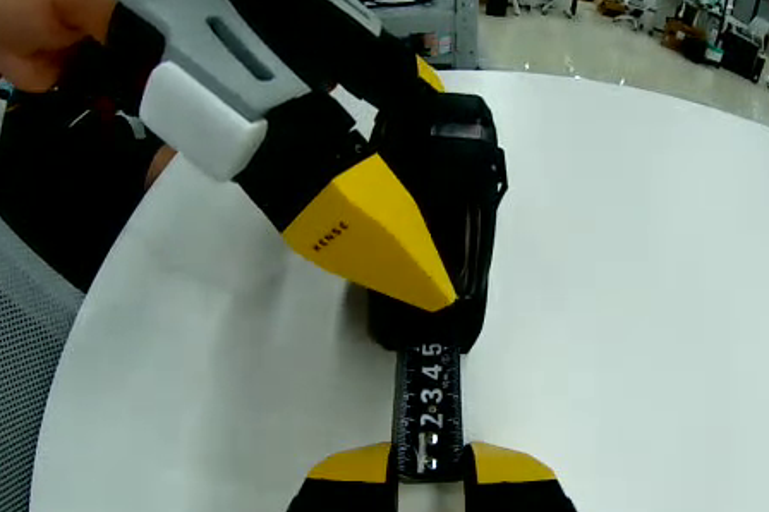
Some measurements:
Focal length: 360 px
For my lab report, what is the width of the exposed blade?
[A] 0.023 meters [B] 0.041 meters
A
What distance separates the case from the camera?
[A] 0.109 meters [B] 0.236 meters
A
